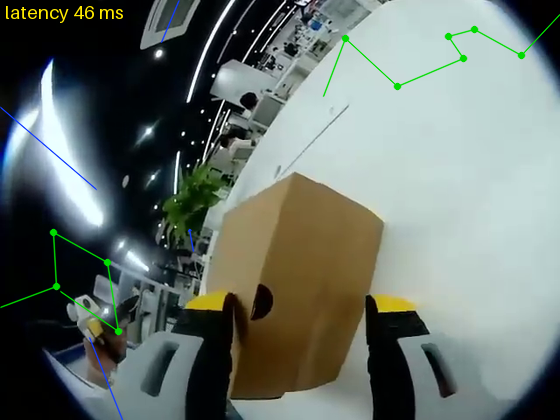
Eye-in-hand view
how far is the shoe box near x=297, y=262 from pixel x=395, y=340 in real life 2.7 in.
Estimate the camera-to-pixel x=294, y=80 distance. 101.0 in.
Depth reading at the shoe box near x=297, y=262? 4.0 in.
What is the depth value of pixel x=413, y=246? 4.5 in.
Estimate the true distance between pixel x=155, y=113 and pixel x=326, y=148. 175.4 in.
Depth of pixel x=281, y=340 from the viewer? 3.6 in.
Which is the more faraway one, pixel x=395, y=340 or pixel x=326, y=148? Pixel x=326, y=148.
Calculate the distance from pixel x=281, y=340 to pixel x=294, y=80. 134.0 in.
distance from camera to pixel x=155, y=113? 108.3 in.
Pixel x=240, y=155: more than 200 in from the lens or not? No.
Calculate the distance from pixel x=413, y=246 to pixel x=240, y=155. 113.3 in.
